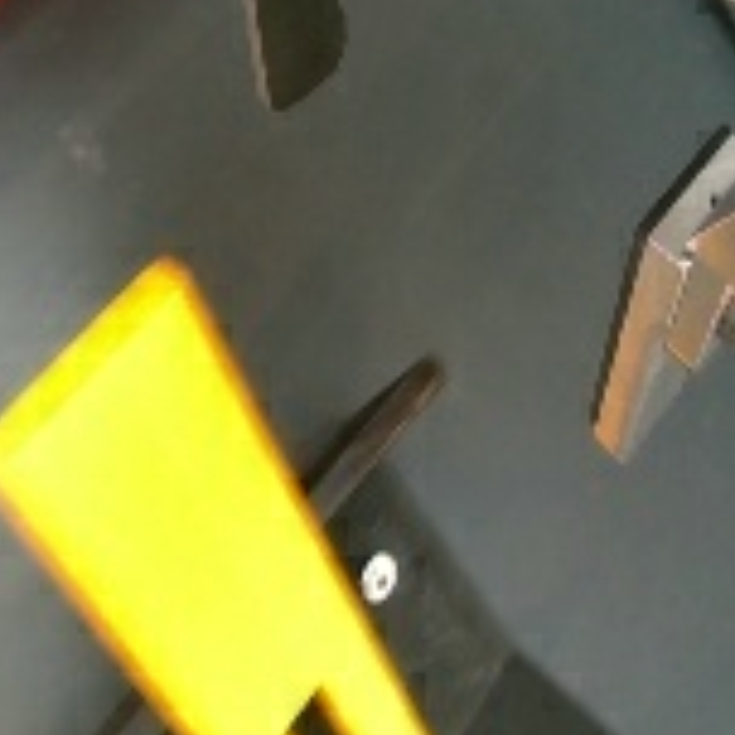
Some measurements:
(1) Give me the range from the camera to the spot at pixel (21, 423). (in inches)
Solution: About 5 inches from the camera.
(2) Can you tell if the spot at pixel (215, 60) is more than 20 inches away from the camera? Reply YES or NO.
Solution: NO
(3) Does the spot at pixel (326, 31) lie farther from the camera than the spot at pixel (427, 437)? Reply YES or NO.
Solution: NO
